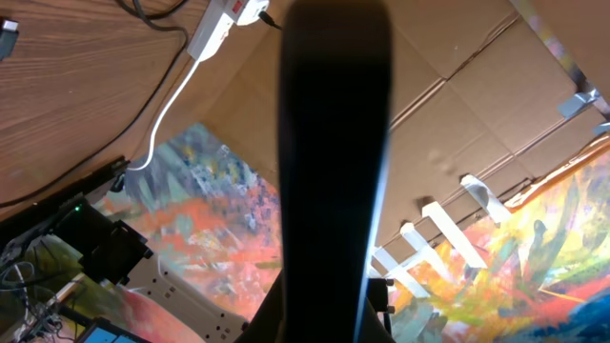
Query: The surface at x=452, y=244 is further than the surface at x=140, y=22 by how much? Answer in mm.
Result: 734 mm
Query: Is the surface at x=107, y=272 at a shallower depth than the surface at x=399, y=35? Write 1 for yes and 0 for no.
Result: 1
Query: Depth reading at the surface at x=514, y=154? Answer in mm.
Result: 879 mm
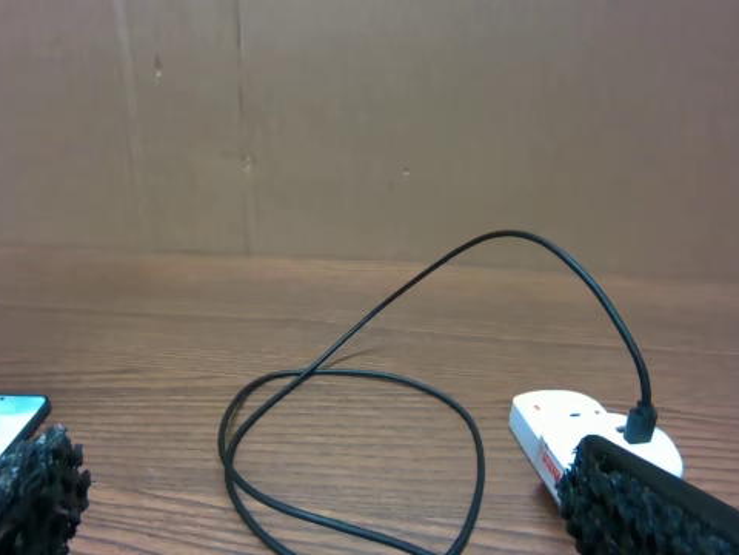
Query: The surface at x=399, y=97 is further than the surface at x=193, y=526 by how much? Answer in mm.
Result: 278 mm
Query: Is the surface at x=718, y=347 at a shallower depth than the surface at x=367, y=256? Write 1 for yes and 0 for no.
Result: 1
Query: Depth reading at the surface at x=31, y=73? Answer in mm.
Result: 561 mm
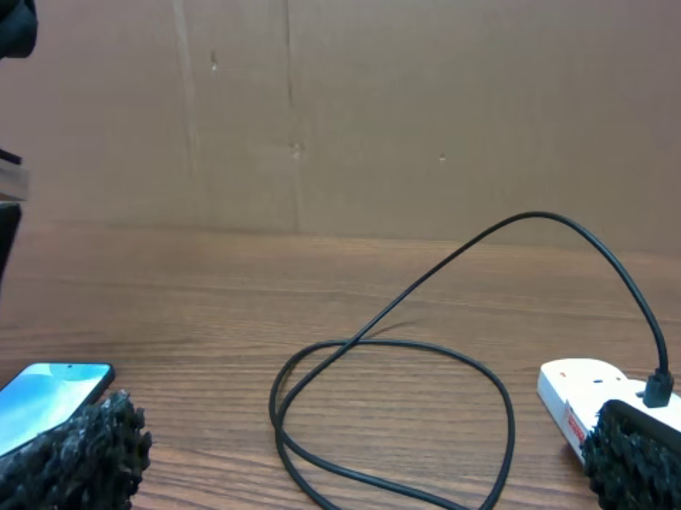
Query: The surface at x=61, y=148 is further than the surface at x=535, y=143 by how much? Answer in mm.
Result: 123 mm
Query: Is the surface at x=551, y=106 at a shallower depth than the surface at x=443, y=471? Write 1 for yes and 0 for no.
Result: 0
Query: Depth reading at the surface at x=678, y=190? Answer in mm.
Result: 539 mm
